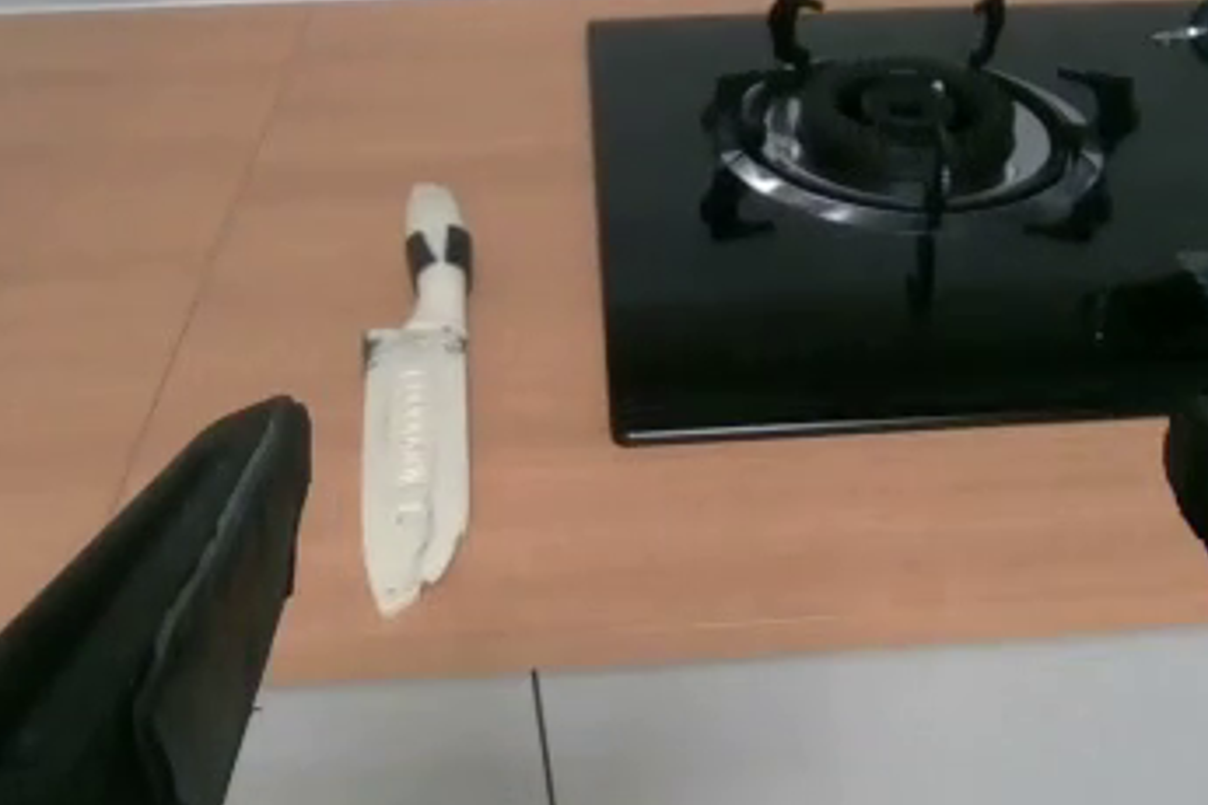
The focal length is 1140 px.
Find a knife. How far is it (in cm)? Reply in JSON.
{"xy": [411, 355], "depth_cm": 44.1}
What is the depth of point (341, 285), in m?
0.491
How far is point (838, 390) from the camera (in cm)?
44.2
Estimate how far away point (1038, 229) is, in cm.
50.9
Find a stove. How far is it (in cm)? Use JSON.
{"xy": [971, 215], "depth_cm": 51.5}
